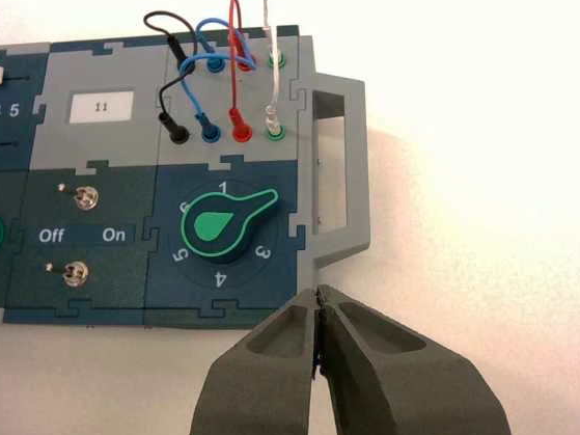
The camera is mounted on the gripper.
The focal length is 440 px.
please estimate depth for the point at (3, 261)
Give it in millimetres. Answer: 311 mm
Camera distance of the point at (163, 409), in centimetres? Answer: 35.6 cm
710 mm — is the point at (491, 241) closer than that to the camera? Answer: Yes
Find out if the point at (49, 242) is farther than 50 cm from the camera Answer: No
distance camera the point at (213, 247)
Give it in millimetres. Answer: 273 mm
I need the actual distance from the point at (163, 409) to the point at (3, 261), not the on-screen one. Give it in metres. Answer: 0.167 m
